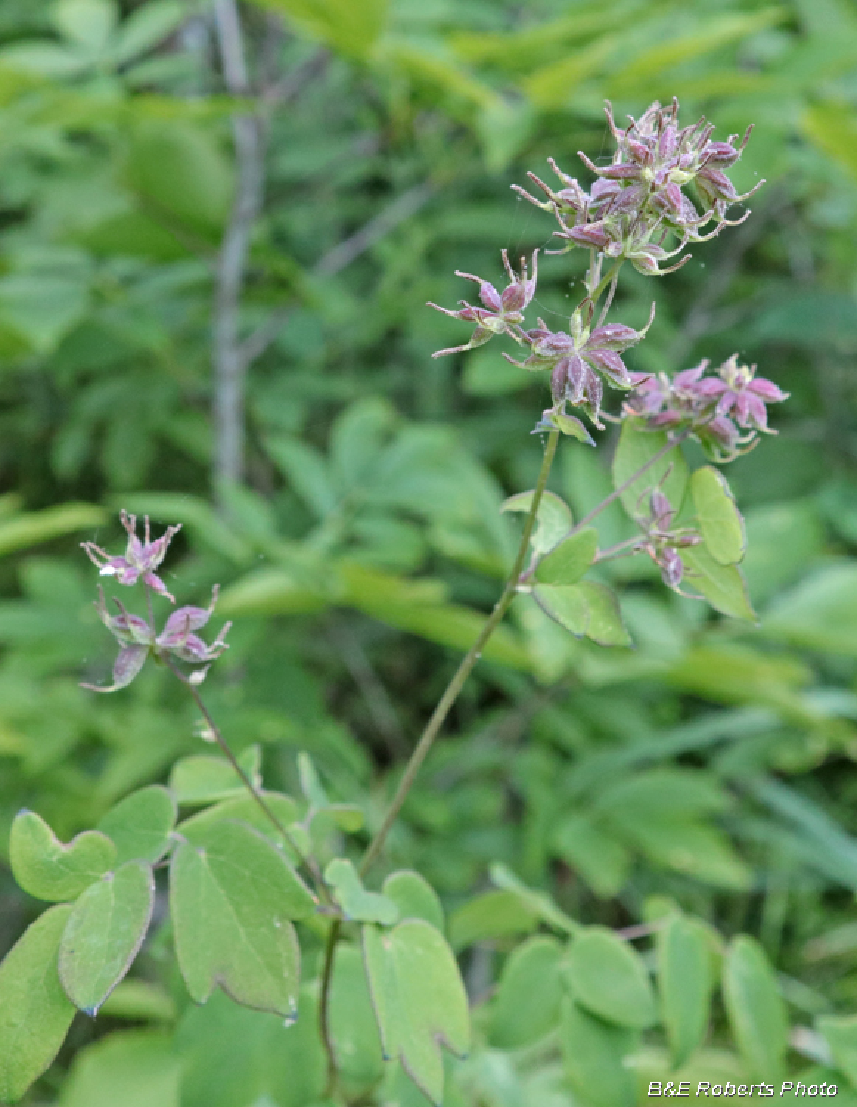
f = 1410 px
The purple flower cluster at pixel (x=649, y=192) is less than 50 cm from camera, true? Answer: Yes
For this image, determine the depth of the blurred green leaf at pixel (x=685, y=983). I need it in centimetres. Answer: 28.4 cm
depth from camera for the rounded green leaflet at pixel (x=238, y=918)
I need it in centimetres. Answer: 21.7 cm
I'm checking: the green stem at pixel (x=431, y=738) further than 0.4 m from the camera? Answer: No
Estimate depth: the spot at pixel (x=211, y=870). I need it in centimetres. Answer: 22.0 cm
